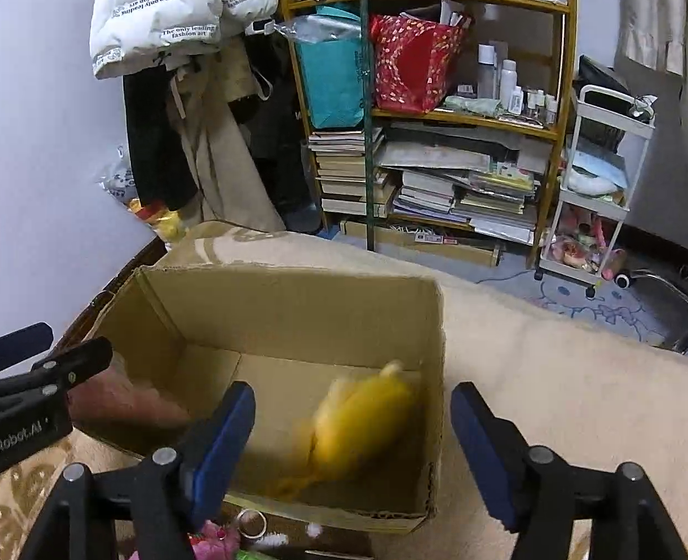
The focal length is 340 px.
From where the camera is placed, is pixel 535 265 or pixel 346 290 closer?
pixel 346 290

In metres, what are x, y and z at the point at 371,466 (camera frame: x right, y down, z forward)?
(0.019, 0.136, 0.222)

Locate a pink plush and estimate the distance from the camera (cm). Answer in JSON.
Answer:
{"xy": [213, 542], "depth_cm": 16.3}

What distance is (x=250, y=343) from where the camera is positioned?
0.952ft

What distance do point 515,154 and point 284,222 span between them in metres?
0.795

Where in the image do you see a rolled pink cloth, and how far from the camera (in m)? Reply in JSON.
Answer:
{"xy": [133, 401], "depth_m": 0.190}

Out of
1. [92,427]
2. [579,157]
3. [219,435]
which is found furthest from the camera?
[579,157]

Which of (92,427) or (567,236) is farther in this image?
(567,236)

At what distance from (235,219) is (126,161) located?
429mm

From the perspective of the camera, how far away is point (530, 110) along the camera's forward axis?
0.690 m

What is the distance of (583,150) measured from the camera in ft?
2.176

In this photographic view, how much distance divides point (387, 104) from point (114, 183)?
0.829 m

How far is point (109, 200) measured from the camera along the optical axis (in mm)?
936

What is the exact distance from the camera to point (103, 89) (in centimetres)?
76.7

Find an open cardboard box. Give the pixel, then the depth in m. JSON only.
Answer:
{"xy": [298, 302], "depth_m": 0.244}

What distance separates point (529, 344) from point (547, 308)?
64.4 centimetres

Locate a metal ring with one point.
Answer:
(250, 523)

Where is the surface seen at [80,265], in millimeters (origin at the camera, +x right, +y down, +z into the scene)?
(-896, -64, 907)

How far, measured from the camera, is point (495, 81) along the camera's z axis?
69.3 cm

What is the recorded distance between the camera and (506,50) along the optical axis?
666 millimetres

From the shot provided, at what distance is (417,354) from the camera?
0.840ft
